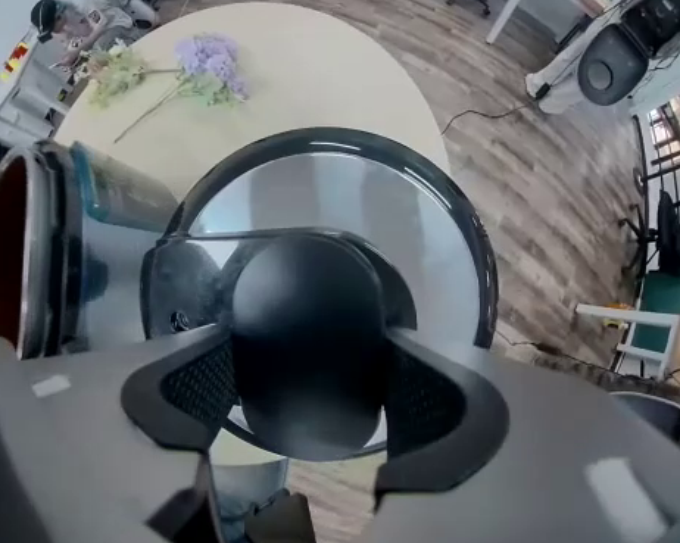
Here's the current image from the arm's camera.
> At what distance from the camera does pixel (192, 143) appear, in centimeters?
28.3cm
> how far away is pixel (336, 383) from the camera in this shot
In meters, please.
0.102m
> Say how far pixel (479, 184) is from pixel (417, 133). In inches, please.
41.9in
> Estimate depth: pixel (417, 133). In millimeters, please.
302mm
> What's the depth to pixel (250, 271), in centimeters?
9.3cm
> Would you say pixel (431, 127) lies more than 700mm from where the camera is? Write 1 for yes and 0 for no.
0
